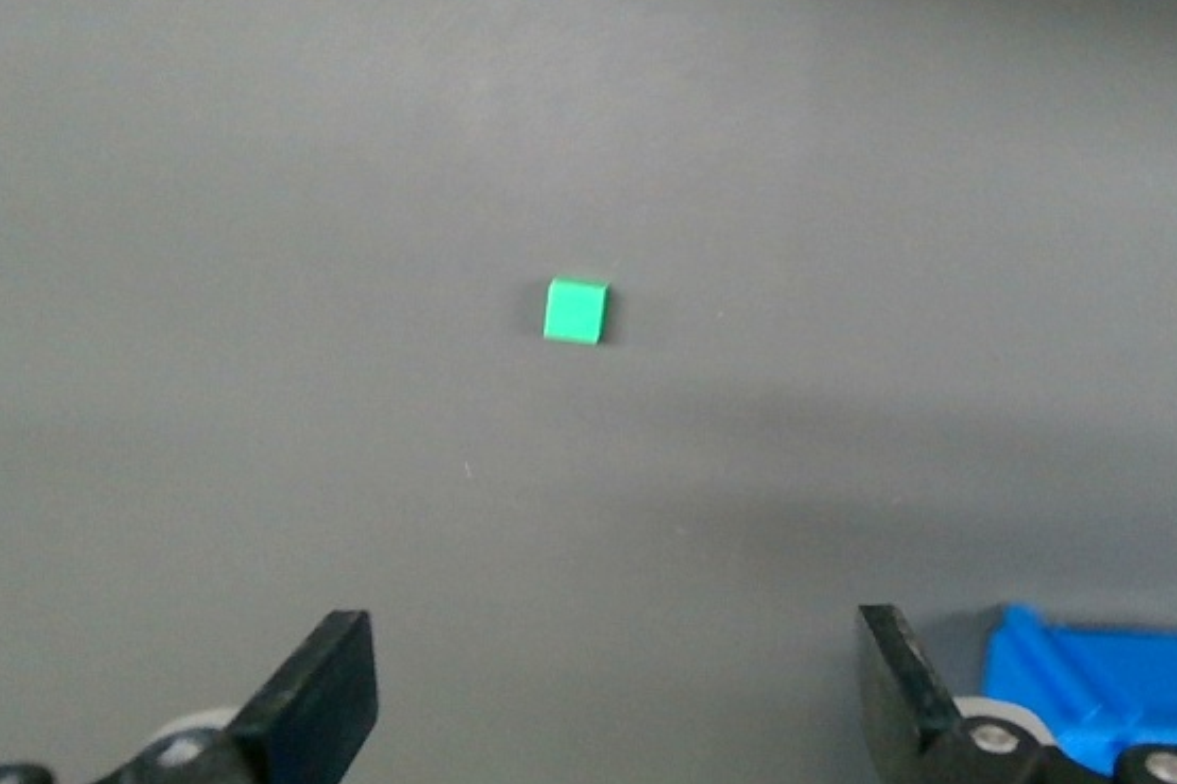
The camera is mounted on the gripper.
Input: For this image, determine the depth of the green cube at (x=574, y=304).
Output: 21.1 inches
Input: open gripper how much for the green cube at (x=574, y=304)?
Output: 1.5 inches
